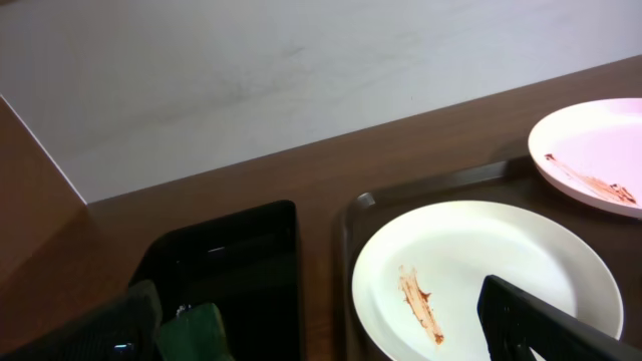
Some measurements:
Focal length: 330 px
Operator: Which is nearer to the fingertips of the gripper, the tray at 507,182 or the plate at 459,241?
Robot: the plate
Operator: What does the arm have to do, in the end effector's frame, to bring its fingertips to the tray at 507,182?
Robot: 21.4 cm right, 9.3 cm down, 26.5 cm forward
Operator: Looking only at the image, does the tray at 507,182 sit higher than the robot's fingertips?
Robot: yes
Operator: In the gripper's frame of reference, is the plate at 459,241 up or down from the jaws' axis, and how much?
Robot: 11.8 cm down
